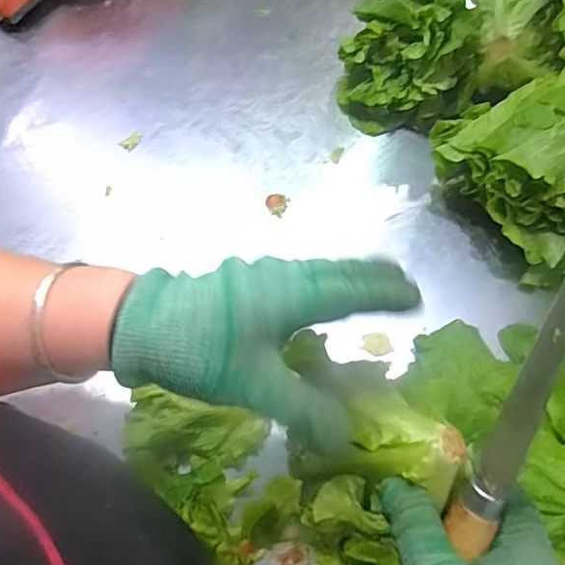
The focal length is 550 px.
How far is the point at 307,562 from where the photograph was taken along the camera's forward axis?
40.2cm

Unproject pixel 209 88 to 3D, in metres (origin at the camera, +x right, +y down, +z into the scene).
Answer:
(-0.083, -0.222, 0.621)

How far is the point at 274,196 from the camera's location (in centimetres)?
53.8

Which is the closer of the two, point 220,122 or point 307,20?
point 220,122

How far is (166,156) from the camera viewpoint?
58.5cm

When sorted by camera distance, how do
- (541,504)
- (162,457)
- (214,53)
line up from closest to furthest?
1. (541,504)
2. (162,457)
3. (214,53)

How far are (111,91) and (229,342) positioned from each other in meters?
0.490

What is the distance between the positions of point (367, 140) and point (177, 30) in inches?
11.79

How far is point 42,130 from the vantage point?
0.613 metres

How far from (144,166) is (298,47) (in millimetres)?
240

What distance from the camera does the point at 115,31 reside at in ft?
2.266

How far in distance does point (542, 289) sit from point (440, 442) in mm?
264

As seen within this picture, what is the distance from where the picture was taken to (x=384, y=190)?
0.546m

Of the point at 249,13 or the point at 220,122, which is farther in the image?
the point at 249,13

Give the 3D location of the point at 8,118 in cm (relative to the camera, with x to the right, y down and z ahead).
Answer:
(-31.1, -18.8, 62.7)

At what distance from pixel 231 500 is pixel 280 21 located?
1.782ft

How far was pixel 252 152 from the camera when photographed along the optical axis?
57.5 cm

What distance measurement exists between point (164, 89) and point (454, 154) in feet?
1.149

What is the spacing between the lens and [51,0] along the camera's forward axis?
71.4 centimetres

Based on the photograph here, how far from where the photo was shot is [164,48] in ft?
2.183

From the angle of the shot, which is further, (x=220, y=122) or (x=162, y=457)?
(x=220, y=122)

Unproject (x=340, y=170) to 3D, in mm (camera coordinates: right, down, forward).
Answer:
(60, -115, 557)

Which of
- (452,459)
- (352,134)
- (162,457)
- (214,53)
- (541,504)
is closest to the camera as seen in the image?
(452,459)
